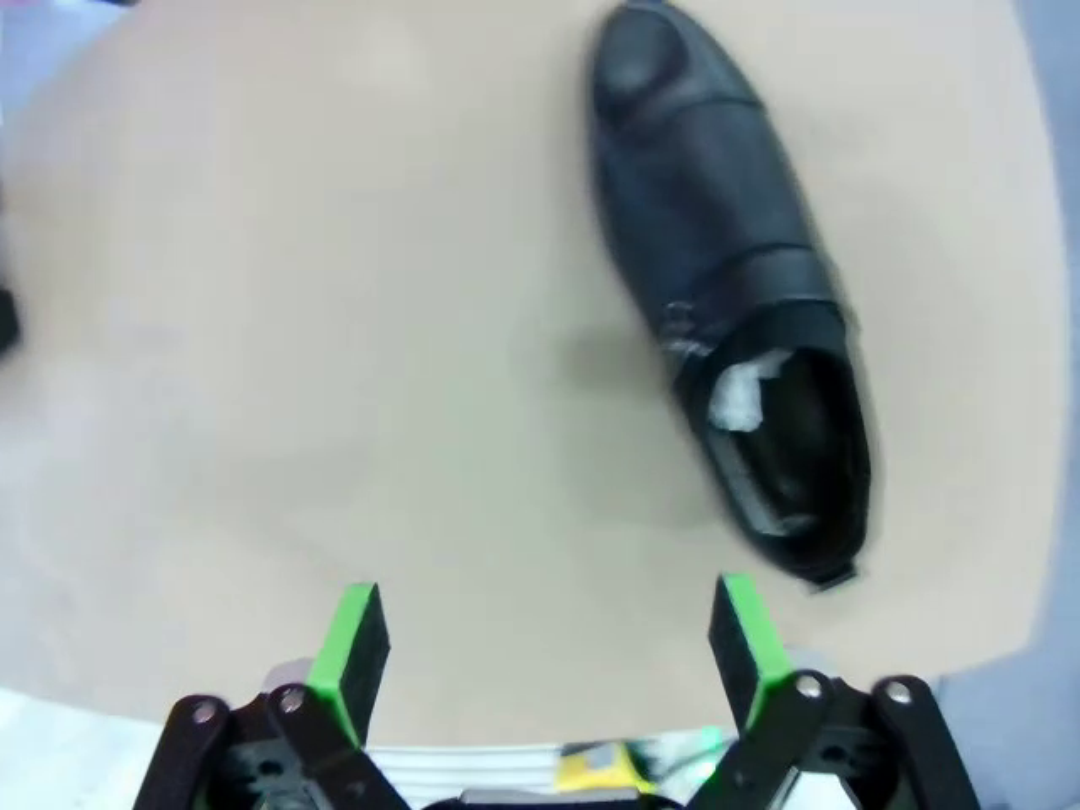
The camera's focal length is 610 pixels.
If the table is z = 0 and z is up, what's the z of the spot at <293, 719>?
Its height is 243 mm.
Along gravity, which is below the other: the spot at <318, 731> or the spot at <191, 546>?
It's the spot at <191, 546>.
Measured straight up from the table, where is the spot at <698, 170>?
Its height is 54 mm.
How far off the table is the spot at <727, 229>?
Its height is 70 mm.
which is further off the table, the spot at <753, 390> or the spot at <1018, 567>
The spot at <753, 390> is higher.
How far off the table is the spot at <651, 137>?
Its height is 39 mm.
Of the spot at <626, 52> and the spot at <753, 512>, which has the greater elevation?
The spot at <753, 512> is higher.
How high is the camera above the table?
The camera is at 304 mm.
